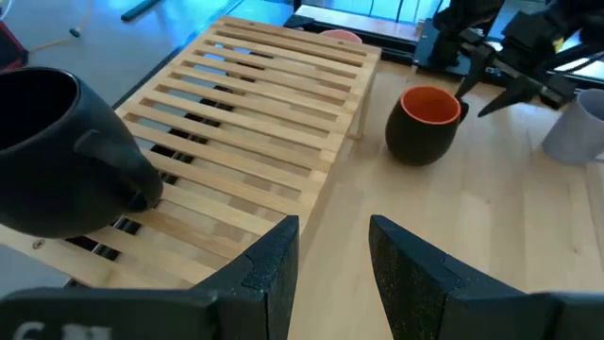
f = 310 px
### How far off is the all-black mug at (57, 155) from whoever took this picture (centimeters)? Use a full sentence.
From where the picture was taken, the all-black mug at (57, 155) is about 17.9 cm away.

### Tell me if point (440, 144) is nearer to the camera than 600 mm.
Yes

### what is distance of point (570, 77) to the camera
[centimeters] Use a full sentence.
Point (570, 77) is at a depth of 63.8 cm.

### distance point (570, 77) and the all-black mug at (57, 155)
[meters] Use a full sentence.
From point (570, 77) to the all-black mug at (57, 155) it is 0.866 m.

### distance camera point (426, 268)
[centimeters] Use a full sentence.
The camera is separated from point (426, 268) by 6.7 cm.

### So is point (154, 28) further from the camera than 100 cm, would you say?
Yes

